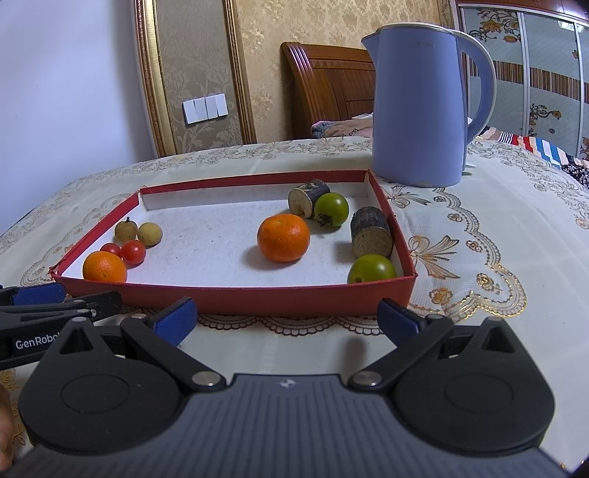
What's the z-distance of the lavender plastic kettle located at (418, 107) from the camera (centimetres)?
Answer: Approx. 30.3 centimetres
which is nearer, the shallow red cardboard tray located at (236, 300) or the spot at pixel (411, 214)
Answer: The shallow red cardboard tray located at (236, 300)
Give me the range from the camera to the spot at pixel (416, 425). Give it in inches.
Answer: Approx. 1.5 inches
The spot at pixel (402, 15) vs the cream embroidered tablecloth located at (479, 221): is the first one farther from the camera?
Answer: Yes
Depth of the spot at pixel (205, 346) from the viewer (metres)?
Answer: Approx. 0.165 metres
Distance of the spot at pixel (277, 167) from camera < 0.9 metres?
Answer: Yes
